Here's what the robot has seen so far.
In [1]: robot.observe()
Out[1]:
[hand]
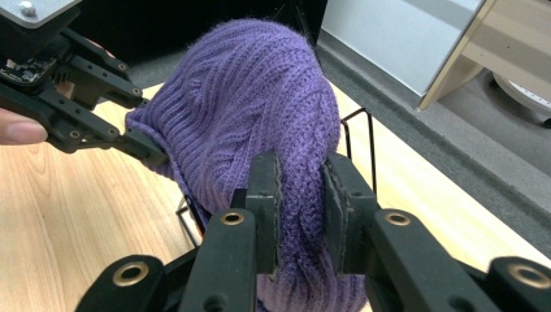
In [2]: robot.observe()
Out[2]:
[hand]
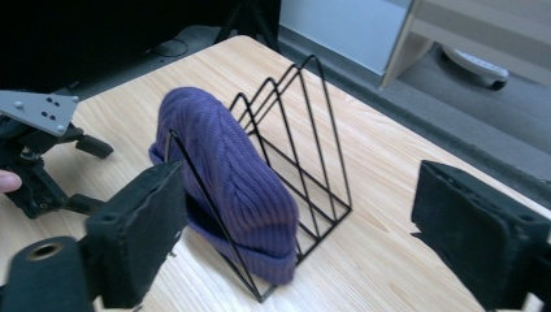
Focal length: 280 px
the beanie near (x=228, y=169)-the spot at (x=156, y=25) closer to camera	beanie near (x=228, y=169)
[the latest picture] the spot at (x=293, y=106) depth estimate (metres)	0.486
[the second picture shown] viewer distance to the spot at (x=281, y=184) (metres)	0.210
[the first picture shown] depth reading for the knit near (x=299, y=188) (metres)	0.095
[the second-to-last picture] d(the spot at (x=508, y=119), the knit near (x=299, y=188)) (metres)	1.745
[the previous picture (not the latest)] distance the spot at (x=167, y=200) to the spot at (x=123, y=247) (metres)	0.070
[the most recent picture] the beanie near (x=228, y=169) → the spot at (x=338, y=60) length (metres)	1.519
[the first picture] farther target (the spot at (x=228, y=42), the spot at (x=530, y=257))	spot at (x=530, y=257)
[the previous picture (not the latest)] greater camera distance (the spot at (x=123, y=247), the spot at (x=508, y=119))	spot at (x=508, y=119)
